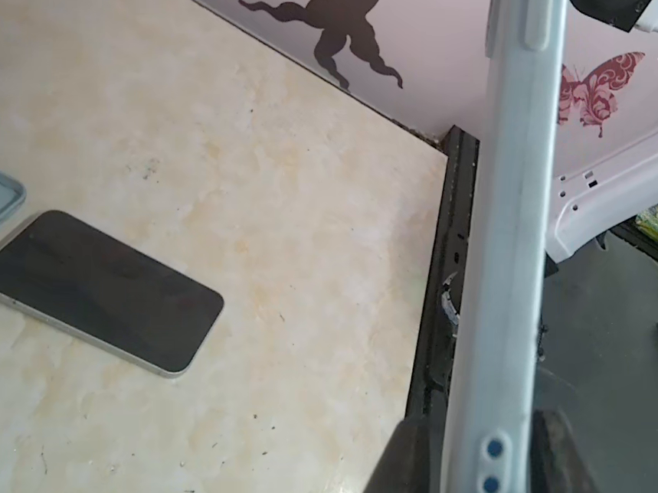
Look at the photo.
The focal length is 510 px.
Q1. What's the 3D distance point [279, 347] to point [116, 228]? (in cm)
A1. Looks like 16.2 centimetres.

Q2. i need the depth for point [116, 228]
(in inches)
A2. Looks like 19.4 inches.

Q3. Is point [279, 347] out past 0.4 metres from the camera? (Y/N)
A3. Y

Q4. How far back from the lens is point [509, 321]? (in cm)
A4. About 7.5 centimetres.

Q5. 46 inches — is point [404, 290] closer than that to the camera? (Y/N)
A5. Y

